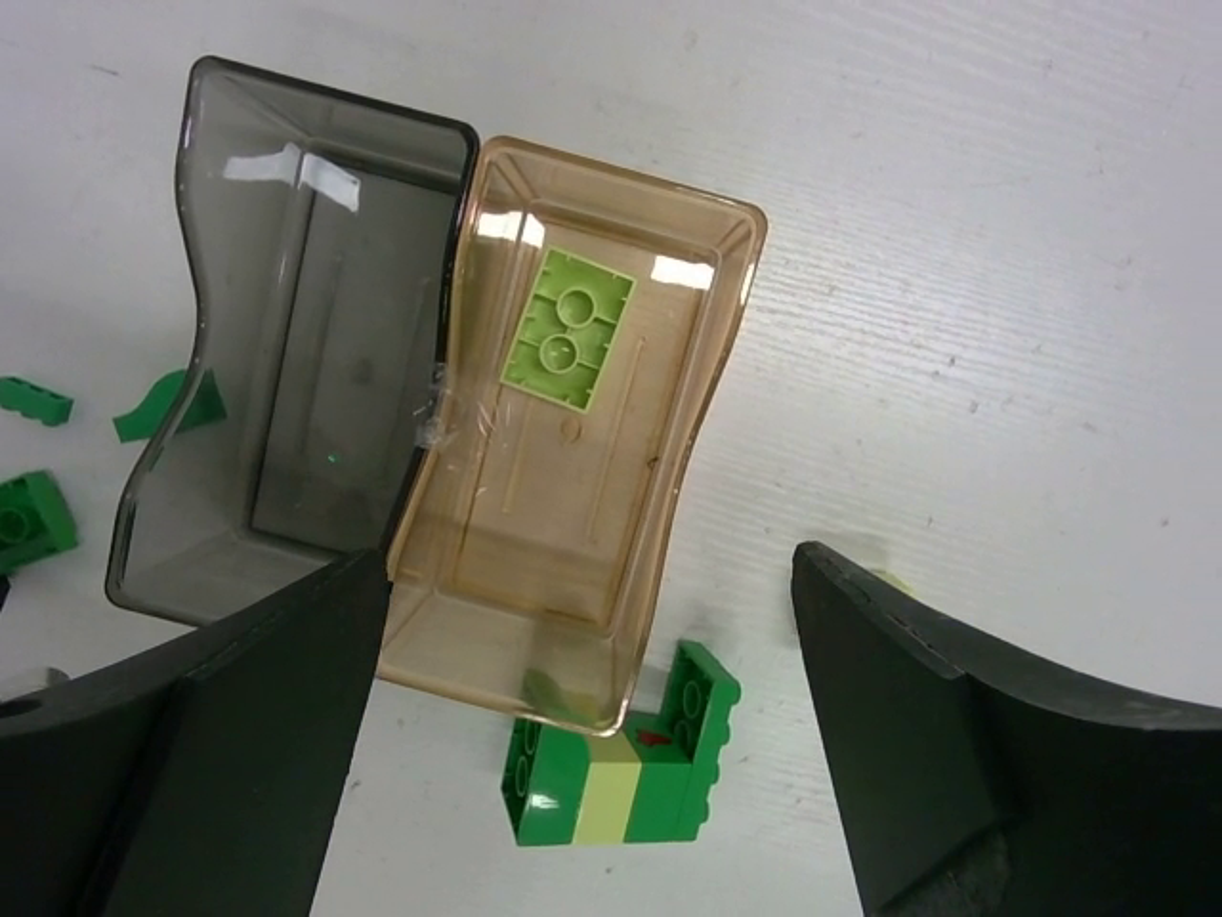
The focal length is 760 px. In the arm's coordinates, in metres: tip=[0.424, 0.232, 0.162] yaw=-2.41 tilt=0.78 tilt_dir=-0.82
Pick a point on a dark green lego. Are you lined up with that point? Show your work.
Dark green lego: pixel (35, 516)
Going straight down, the gripper lands at: (607, 483)
Gap right in the image ≈ -0.212 m
Gap up in the image ≈ -0.010 m
Image right, in the arm's axes = (cos(yaw), sin(yaw)) = (cos(-2.41), sin(-2.41)) = (-0.744, -0.668)
Image up, in the arm's axes = (-sin(yaw), cos(yaw)) = (0.668, -0.744)
Move = gap right × image right + gap up × image up = -0.212 × (-0.744, -0.668) + (-0.010) × (0.668, -0.744) = (0.151, 0.149) m
Goal = tip + move = (0.424, 0.232) + (0.151, 0.149) = (0.575, 0.381) m
Length of the move = √(0.151² + 0.149²) = 0.212 m
Lined up (within 0.02 m)? 0.212 ≥ 0.02, so no
